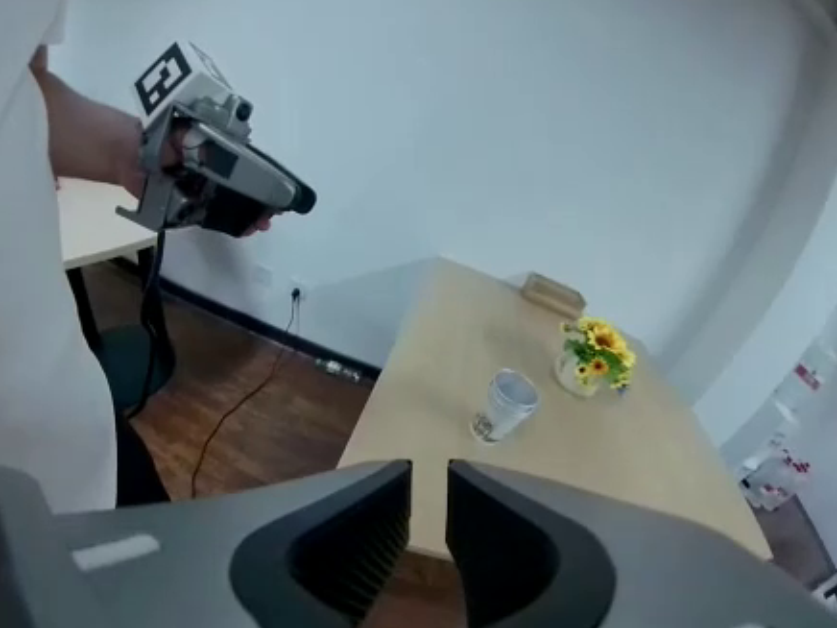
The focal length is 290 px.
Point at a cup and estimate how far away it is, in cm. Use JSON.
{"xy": [507, 404], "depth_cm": 37.8}
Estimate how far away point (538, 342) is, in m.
0.78
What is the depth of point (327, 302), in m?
1.31
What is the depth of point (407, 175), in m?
0.99
